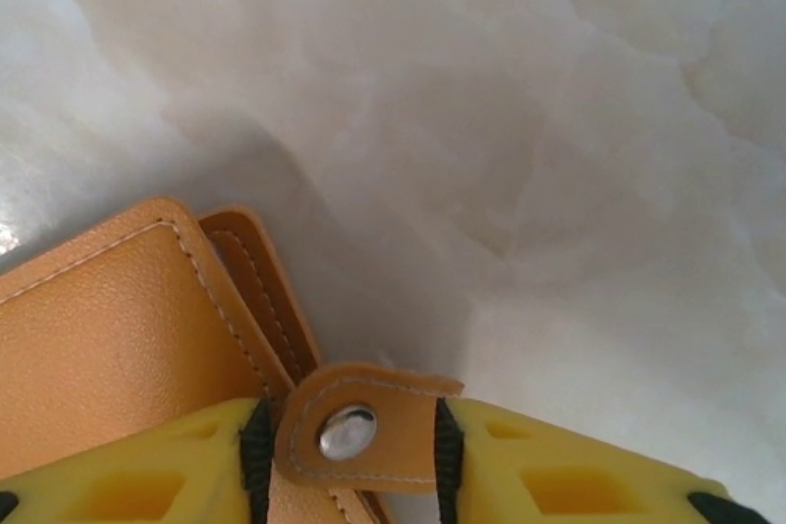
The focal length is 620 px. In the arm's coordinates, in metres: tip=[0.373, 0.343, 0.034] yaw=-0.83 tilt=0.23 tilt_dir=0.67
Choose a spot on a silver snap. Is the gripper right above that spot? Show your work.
Silver snap: at (347, 432)
Where the gripper would land: (354, 427)
Gap right in the image ≈ -0.001 m
Gap up in the image ≈ 0.000 m
Image right, in the arm's axes = (cos(yaw), sin(yaw)) = (cos(-0.83), sin(-0.83)) = (0.675, -0.738)
Image up, in the arm's axes = (-sin(yaw), cos(yaw)) = (0.738, 0.675)
Move = gap right × image right + gap up × image up = -0.001 × (0.675, -0.738) + 0.000 × (0.738, 0.675) = (-0.001, 0.001) m
New position = tip + move = (0.373, 0.343) + (-0.001, 0.001) = (0.372, 0.344) m
Distance to move = √((-0.001)² + 0.001²) = 0.001 m
Lined up (within 0.02 m)? 0.001 < 0.02, so yes
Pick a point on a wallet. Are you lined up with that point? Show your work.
Wallet: at (160, 315)
Where the gripper would land: (354, 427)
Gap right in the image ≈ -0.029 m
Gap up in the image ≈ 0.017 m
Image right, in the arm's axes = (cos(yaw), sin(yaw)) = (cos(-0.83), sin(-0.83)) = (0.675, -0.738)
Image up, in the arm's axes = (-sin(yaw), cos(yaw)) = (0.738, 0.675)
Move = gap right × image right + gap up × image up = -0.029 × (0.675, -0.738) + 0.017 × (0.738, 0.675) = (-0.007, 0.033) m
New position = tip + move = (0.373, 0.343) + (-0.007, 0.033) = (0.366, 0.376) m
Distance to move = √((-0.007)² + 0.033²) = 0.034 m
Lined up (within 0.02 m)? 0.034 ≥ 0.02, so no
